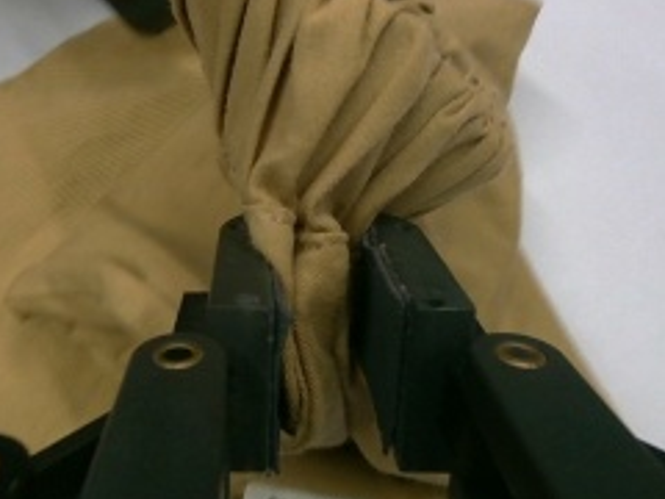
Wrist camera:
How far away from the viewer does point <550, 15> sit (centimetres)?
21.9 centimetres

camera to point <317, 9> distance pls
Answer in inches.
3.6 inches

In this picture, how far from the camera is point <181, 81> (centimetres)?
18.2 centimetres

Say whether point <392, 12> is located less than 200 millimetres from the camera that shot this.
Yes

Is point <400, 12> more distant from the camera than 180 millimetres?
No

